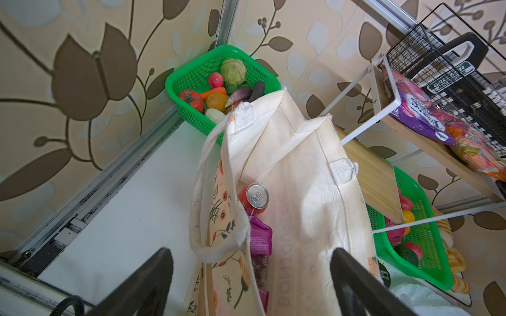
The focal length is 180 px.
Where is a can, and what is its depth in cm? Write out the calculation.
Location: (253, 196)
Edges: (248, 185), (262, 211)
Size in pixels = sqrt((262 - 248)^2 + (211 - 185)^2) = 30 px
Actual size ≈ 5.9 cm
Distance = focal length * actual size / size in pixels = 180 * 5.9 / 30 = 35.4 cm
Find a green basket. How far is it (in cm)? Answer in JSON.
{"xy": [190, 76], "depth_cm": 52.7}
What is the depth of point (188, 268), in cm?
36.2
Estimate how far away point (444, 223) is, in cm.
75.3
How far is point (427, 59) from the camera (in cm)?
39.0
